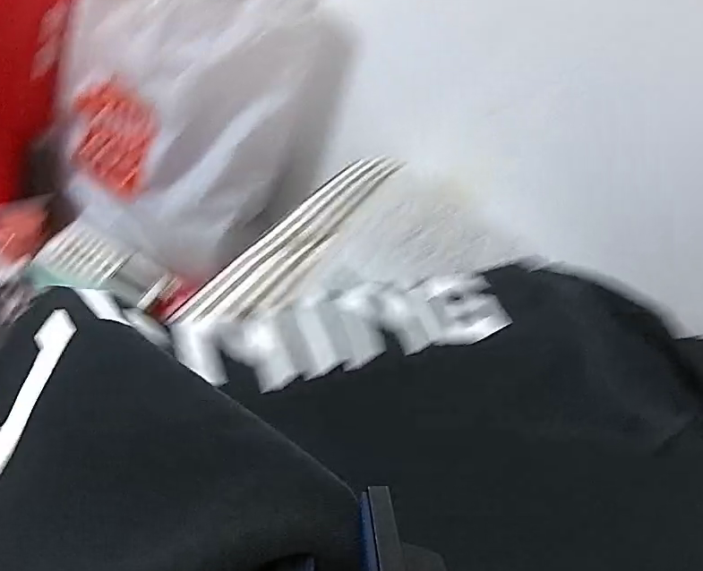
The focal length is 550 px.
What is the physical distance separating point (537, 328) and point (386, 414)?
147 millimetres

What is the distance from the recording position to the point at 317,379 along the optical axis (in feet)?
0.787

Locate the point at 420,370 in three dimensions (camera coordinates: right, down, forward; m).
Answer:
(0.035, 0.042, 0.271)

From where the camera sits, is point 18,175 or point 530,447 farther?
point 18,175

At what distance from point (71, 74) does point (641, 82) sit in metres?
0.506

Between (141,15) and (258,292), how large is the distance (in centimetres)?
26.7

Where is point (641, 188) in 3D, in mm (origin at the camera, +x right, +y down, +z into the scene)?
(265, -97, 450)

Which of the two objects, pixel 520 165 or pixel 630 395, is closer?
pixel 630 395

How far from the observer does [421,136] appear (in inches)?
19.90

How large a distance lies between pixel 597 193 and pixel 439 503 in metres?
0.366

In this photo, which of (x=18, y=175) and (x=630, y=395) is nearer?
(x=630, y=395)

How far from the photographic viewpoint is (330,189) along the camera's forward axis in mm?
404

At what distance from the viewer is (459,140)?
1.623 feet

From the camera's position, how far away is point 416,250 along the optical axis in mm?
381

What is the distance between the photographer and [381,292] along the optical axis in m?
0.311

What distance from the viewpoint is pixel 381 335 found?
0.280 m

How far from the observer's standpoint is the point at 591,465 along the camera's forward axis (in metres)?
0.262

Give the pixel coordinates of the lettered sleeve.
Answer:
(130, 457)
